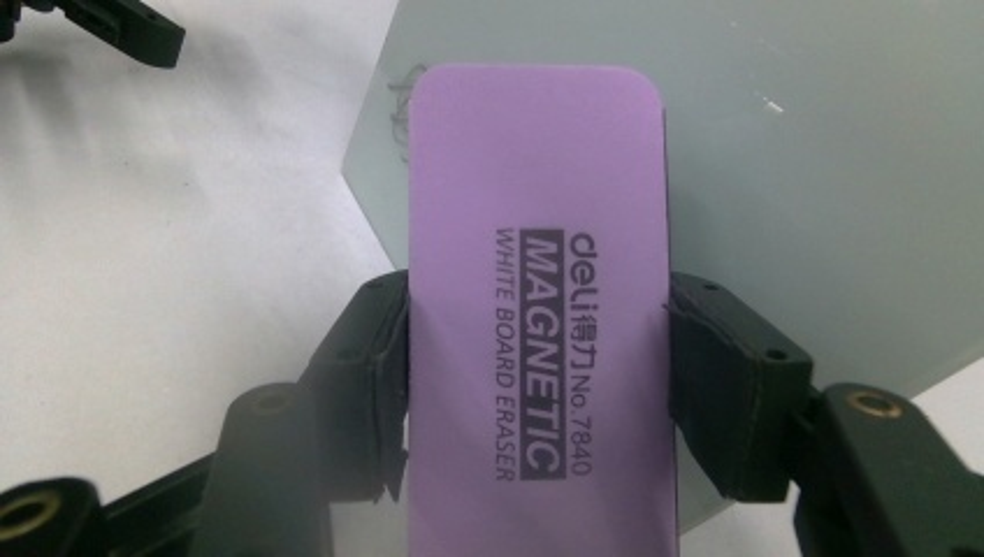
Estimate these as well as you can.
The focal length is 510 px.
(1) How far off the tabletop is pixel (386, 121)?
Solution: It's 4.2 centimetres up.
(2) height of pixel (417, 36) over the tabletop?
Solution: It's 7.8 centimetres up.
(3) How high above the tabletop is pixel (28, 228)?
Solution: It's 0.0 centimetres up.
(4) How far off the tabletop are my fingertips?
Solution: I'd estimate 9.0 centimetres.
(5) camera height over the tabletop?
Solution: It's 18.1 centimetres up.
